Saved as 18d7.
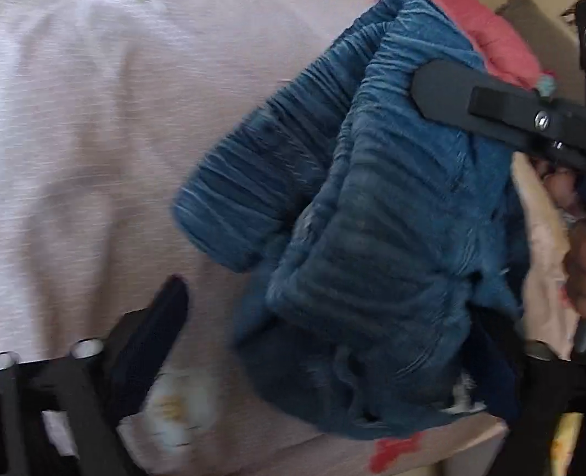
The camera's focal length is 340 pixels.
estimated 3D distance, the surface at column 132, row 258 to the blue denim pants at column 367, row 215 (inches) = 3.6
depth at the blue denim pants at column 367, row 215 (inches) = 3.1
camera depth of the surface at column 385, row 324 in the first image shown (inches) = 3.3
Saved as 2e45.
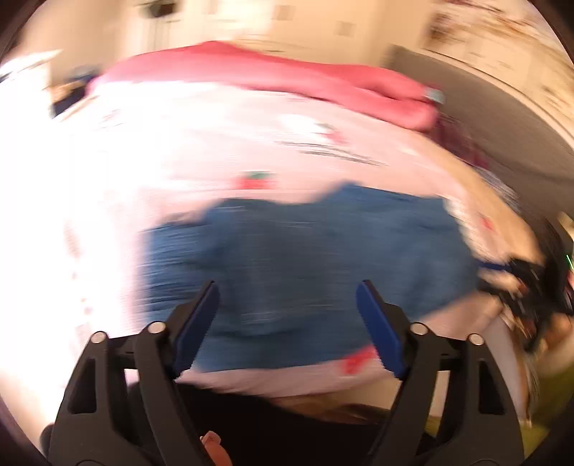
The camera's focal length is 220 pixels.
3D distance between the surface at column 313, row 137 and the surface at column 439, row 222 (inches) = 11.2
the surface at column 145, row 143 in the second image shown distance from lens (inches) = 11.8
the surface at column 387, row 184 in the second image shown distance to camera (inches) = 14.1
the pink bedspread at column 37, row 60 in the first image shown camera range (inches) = 4.4
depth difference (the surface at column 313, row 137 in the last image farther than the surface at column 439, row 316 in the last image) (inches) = 9.1
